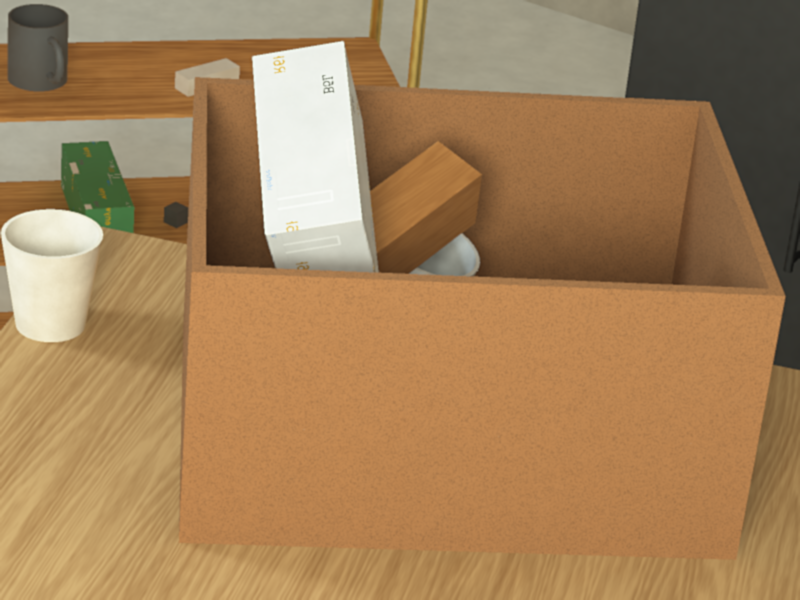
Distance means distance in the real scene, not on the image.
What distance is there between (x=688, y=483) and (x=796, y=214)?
3.750 ft

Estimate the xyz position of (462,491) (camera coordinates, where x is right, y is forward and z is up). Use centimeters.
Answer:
(4.4, 175.2, -13.4)

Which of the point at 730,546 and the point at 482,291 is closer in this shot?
the point at 482,291

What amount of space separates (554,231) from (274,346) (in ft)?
1.24

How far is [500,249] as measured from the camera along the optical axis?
1990mm

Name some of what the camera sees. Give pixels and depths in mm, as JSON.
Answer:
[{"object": "box", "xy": [313, 161], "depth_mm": 1732}]

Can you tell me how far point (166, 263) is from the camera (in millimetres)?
2099

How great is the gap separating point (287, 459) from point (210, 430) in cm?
5.8

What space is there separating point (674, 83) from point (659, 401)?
124.0cm

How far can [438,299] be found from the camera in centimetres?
167.1

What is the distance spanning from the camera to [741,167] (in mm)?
2909

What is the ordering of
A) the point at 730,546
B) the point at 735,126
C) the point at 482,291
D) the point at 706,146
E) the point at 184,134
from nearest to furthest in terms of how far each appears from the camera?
the point at 482,291, the point at 730,546, the point at 706,146, the point at 735,126, the point at 184,134

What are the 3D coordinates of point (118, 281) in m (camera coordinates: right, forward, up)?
(-0.233, 2.067, 0.015)

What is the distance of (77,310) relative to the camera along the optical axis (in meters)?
1.97

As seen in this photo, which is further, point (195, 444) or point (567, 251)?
point (567, 251)

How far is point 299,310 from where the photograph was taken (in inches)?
65.70

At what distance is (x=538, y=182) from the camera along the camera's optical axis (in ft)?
6.43

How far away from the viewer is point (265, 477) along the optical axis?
173.5 centimetres
